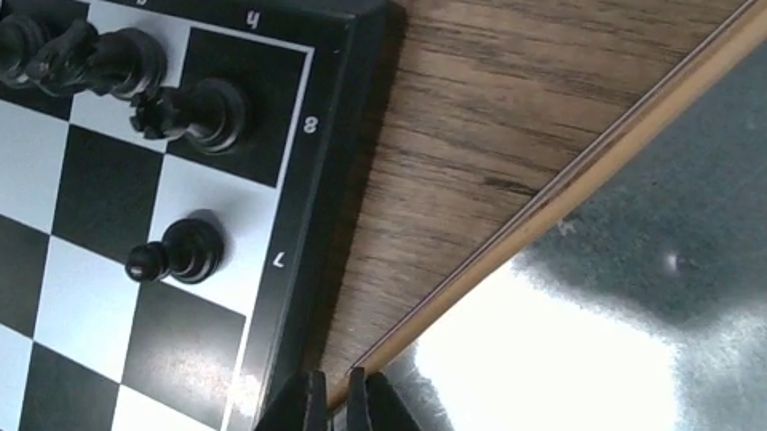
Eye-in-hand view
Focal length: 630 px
How far is the pawn at 189,254 in front of your fingers, counting only the gripper's forward direction (inches)? A rough figure will do. 2 inches
Tell me the distance from the viewpoint to the board at 29,406. I need it in inches. A rough figure will do. 7 inches
left or right of the jaws: the pawn at 189,254 left
In order to align with the board at 29,406, should the arm translate left or right? left
